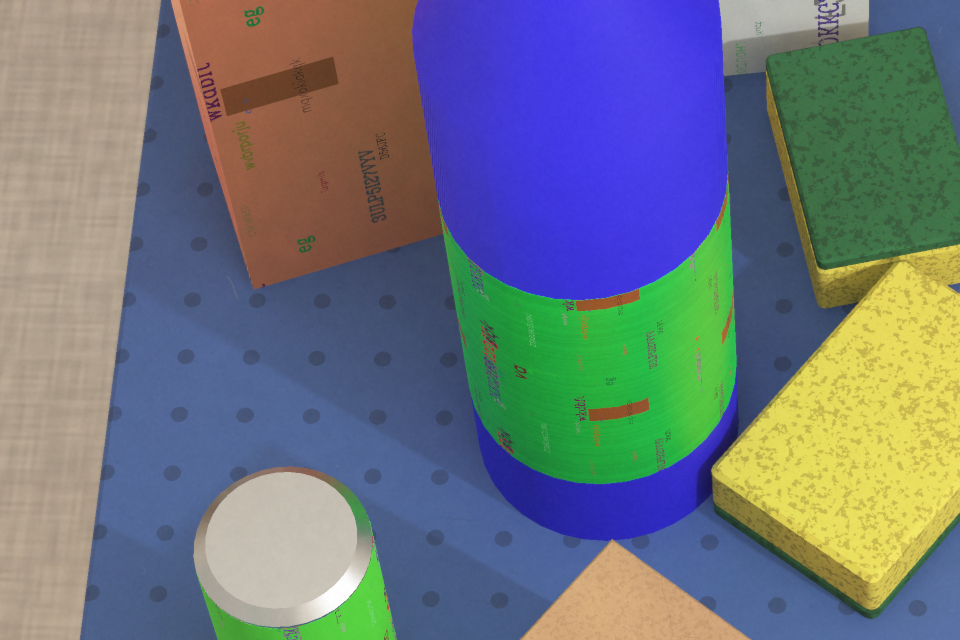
How far from the camera would you say the point at (734, 206) is in feet? Round it.
The point at (734, 206) sits about 4 feet away.

what's the real distance the point at (12, 366) to the point at (598, 347)
(Unit: feet) Round it.
Estimated: 4 feet.

How far does the sponge located at (859, 447) lie from the point of view of this shot in feet? Round it.
4 feet.

